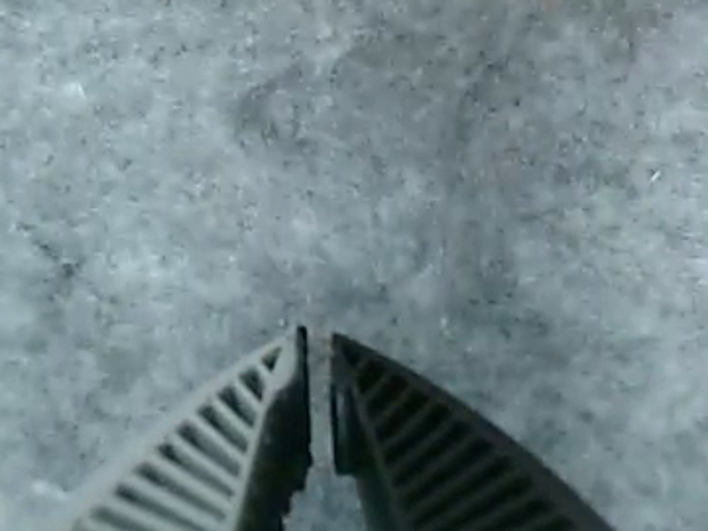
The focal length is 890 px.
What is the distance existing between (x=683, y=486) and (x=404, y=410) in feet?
0.25

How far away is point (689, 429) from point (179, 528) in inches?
4.38

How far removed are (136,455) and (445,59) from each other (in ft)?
0.36

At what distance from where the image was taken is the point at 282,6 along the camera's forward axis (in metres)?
0.18

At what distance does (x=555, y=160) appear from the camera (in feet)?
0.59

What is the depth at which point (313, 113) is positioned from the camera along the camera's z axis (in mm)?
179

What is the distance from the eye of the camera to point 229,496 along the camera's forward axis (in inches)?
3.98

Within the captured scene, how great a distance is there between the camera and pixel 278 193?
17.5cm

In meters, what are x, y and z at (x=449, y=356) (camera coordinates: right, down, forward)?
(0.018, 0.018, 0.169)

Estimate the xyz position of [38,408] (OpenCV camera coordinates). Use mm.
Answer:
(-56, 25, 162)

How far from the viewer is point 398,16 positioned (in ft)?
0.61

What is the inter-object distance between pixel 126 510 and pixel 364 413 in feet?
0.11

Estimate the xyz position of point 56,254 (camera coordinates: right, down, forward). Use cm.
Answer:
(-5.5, -0.2, 16.9)

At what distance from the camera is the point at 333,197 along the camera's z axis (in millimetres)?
175

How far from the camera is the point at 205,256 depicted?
0.561ft

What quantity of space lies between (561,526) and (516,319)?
3.22 inches

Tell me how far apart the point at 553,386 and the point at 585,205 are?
1.48 inches

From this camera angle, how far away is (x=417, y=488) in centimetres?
10.1
